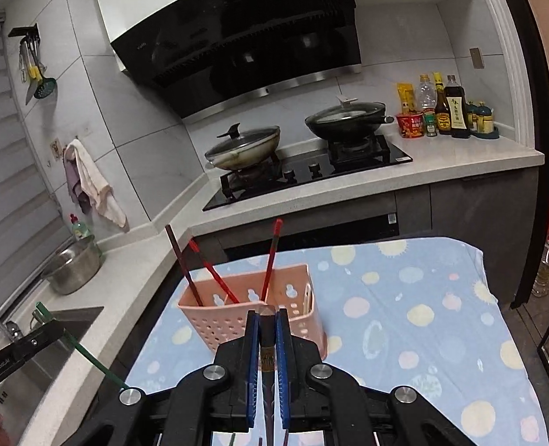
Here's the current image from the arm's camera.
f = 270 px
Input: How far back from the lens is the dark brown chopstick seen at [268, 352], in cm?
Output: 11.1 centimeters from the camera.
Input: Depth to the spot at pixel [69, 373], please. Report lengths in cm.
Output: 37.7 centimeters.
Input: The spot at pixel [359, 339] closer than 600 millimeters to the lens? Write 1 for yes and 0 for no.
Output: 1
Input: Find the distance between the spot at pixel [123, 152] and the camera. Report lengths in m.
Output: 0.831 meters or so.
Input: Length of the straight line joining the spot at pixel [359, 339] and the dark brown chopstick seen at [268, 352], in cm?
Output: Looks like 31.8 centimeters.
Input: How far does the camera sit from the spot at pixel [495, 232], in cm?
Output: About 75.2 centimeters from the camera.
